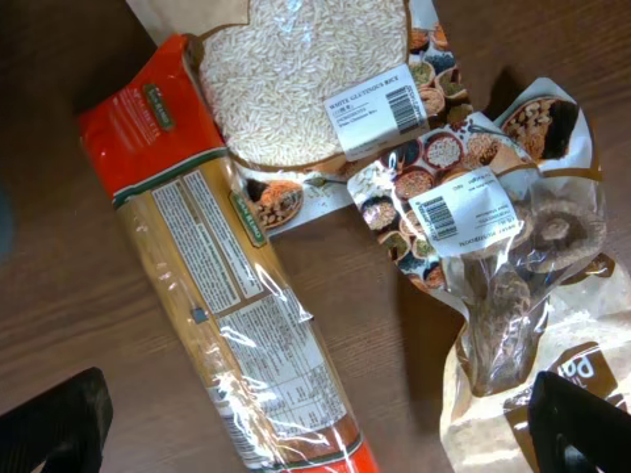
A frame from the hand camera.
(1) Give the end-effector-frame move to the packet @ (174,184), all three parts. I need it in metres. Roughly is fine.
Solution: left 0.08 meters / up 0.00 meters / forward 0.14 meters
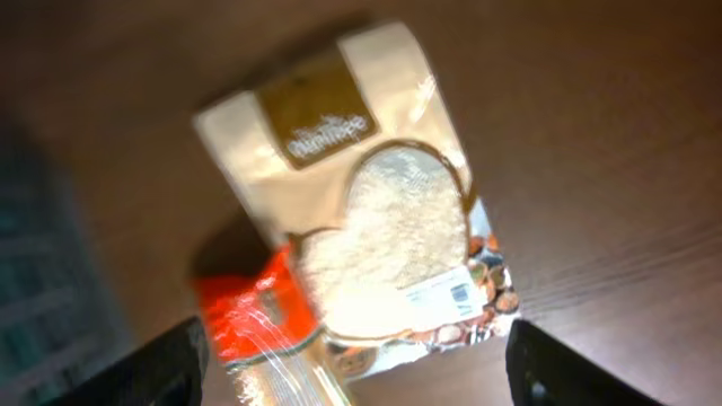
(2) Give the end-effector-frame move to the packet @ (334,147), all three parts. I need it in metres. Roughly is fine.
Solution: left 0.02 meters / up 0.00 meters / forward 0.17 meters
